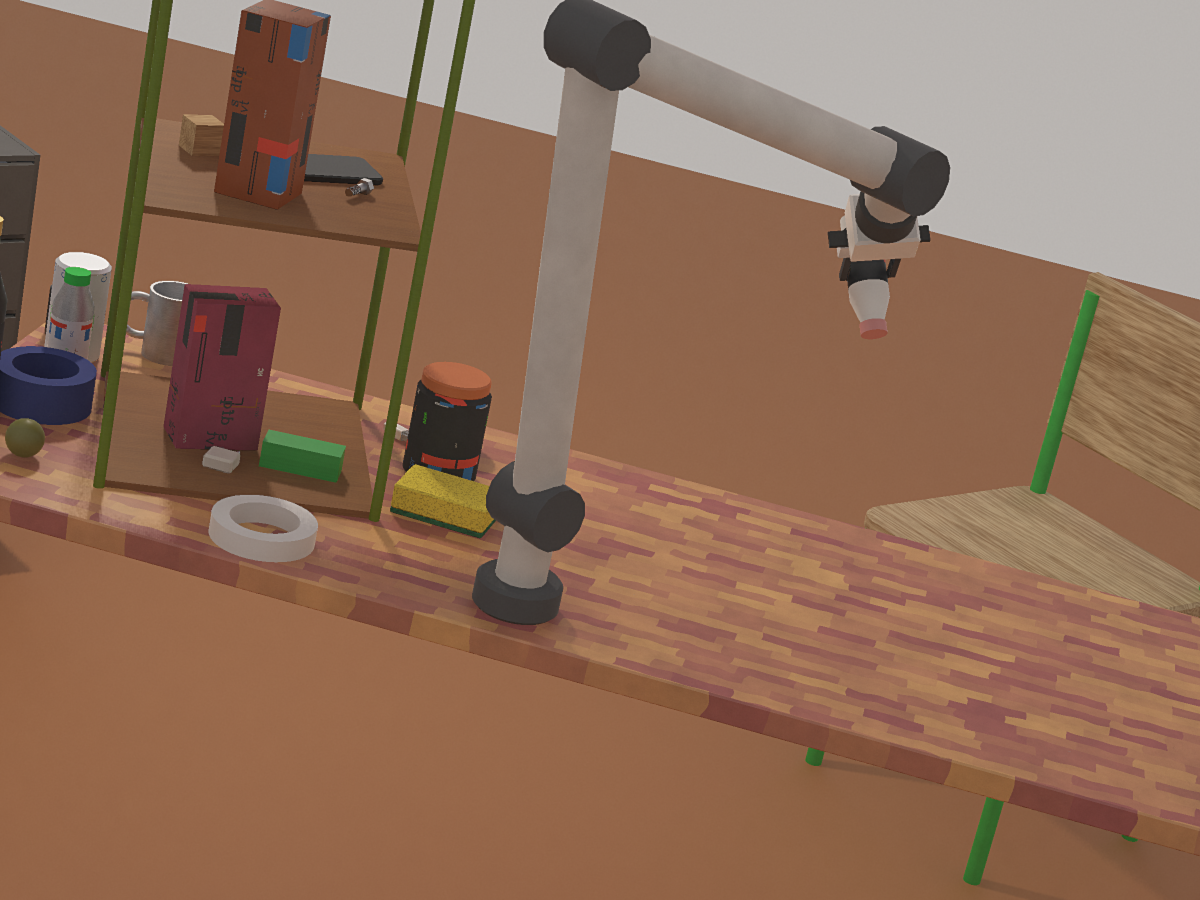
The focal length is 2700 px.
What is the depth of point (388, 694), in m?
4.414
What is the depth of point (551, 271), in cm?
266.5
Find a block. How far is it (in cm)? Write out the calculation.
Position in the image: (302, 456)
Edge pixels: (262, 447), (342, 464)
Size in the image = sqrt((342 - 262)**2 + (464 - 447)**2) = 82 px
Real size ~ 9.2 cm
Depth = focal length * real size / size in the image = 2700 * 9.2 / 82 = 302.9 cm
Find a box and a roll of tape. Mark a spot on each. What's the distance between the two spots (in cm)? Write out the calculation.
Box: at (271, 103), depth ~ 283.0 cm
Roll of tape: at (259, 541), depth ~ 281.6 cm
Gap in the image plane ~ 46.0 cm
Depth gap = 283.0 - 281.6 = 1.4 cm
Straight-line distance = sqrt(gap in the image plane**2 + depth gap**2) = sqrt(46.0**2 + 1.4**2) = 46.0 cm
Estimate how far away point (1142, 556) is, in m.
4.380
